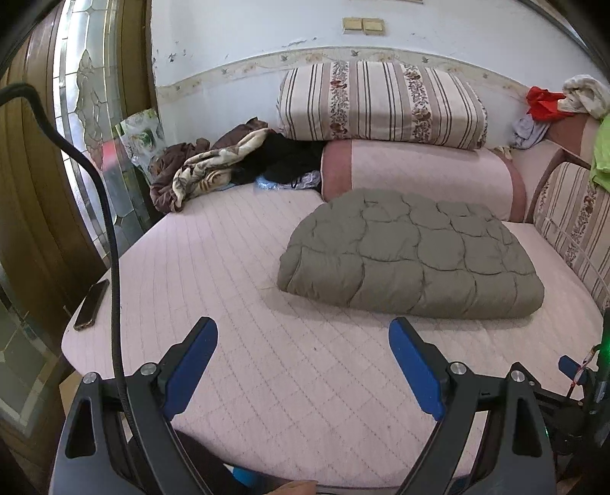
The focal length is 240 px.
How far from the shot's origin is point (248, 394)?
26.4 cm

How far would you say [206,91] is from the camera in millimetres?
869

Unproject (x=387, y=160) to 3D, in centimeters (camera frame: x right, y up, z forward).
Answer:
(27.3, 30.6, 68.0)

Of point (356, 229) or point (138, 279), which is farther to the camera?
point (138, 279)

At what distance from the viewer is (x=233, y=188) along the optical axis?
0.838 metres

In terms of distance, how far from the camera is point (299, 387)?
27.4 cm

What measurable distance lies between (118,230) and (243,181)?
63.6 centimetres

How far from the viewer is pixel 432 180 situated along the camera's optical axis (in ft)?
2.139

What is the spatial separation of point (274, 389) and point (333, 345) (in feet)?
0.354

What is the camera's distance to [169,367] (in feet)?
0.229

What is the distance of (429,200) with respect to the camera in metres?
0.499

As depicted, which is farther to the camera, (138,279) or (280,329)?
(138,279)

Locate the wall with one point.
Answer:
[248, 38]

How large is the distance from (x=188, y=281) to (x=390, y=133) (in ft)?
2.446

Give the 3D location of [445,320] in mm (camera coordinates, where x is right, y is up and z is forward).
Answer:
(246, -113, 342)

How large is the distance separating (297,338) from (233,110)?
1.037 metres

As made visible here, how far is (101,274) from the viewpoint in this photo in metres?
0.717

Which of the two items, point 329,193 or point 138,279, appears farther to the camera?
point 329,193
